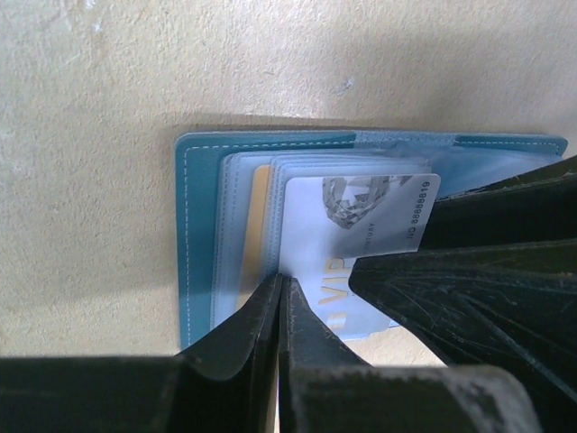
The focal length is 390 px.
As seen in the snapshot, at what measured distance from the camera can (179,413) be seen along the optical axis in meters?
0.034

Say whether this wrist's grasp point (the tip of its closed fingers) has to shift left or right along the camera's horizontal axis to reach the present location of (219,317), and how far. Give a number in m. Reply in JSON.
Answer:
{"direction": "left", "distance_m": 0.025}

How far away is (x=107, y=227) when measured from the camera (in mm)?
127

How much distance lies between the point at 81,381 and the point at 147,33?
0.094 meters

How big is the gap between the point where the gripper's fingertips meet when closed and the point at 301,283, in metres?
0.008

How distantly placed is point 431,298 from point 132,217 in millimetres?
98

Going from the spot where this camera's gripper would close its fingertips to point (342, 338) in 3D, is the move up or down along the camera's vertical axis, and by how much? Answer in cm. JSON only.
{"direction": "down", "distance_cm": 3.2}

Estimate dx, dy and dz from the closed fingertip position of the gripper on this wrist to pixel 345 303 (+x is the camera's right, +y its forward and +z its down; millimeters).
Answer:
(27, 15, 11)

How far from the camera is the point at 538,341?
0.099 metres

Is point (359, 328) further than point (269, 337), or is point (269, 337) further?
point (359, 328)

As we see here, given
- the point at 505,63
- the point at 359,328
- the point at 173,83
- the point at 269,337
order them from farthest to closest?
the point at 359,328 → the point at 505,63 → the point at 173,83 → the point at 269,337

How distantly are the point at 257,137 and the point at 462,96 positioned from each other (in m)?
0.079

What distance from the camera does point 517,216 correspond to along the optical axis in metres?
0.125

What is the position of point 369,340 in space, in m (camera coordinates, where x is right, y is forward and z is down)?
(0.044, 0.207, 0.067)

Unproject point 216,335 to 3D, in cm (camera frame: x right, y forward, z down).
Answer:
(-1.6, 8.8, 2.7)

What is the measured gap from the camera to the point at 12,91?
9.9cm

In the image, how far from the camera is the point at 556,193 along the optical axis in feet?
0.372

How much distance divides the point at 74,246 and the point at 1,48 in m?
0.060

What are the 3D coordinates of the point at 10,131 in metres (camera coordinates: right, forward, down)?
(-0.073, 0.104, -0.022)

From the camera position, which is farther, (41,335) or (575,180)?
(41,335)

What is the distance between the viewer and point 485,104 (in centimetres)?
14.4

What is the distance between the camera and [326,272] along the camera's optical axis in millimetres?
150

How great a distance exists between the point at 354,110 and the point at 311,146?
2.0 centimetres

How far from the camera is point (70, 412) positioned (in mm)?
31

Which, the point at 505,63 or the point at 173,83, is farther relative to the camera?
the point at 505,63

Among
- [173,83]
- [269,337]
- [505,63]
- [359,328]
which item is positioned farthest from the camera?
[359,328]

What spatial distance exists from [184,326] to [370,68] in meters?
0.119
